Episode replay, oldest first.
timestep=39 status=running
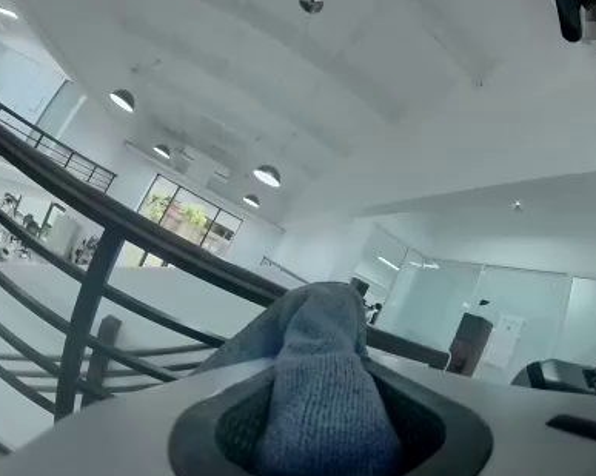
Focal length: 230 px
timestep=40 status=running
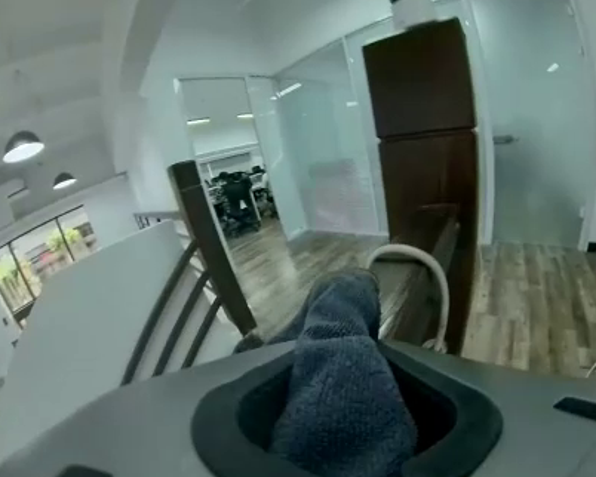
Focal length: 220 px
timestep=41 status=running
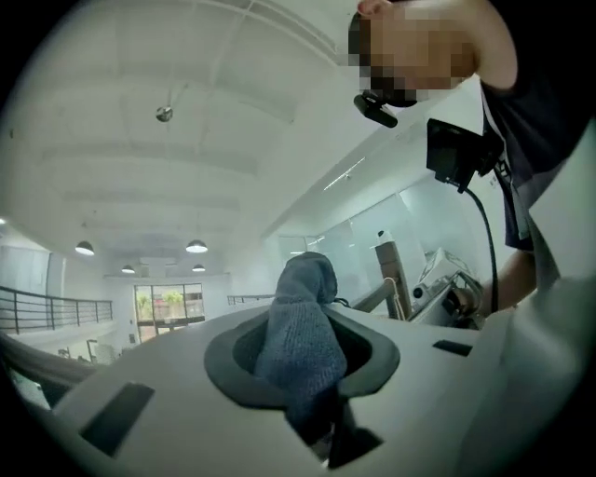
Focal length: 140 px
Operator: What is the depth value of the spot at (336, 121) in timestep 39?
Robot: Estimated at 3.6 m.
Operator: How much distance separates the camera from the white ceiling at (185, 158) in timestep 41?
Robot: 2.1 m or so.
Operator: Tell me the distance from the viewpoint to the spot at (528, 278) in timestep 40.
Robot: It's 1.2 m away.
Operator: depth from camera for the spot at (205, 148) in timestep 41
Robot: 2.1 m, roughly.
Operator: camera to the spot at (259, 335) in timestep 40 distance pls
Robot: Approximately 1.6 m.
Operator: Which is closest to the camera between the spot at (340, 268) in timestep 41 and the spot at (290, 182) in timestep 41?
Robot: The spot at (290, 182) in timestep 41 is nearer.
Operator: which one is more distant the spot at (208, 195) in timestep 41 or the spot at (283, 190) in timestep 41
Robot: the spot at (208, 195) in timestep 41
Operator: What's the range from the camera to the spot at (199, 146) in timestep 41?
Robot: Roughly 2.0 m.
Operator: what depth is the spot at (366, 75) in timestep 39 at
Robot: Close to 2.6 m.
